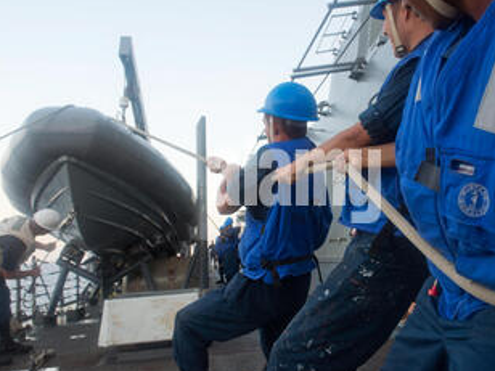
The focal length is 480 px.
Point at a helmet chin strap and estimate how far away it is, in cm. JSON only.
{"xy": [394, 32], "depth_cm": 167.4}
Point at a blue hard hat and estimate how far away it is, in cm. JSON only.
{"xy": [291, 103], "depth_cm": 239.7}
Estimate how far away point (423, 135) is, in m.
1.182
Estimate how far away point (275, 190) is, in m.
2.192
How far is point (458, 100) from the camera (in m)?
1.089
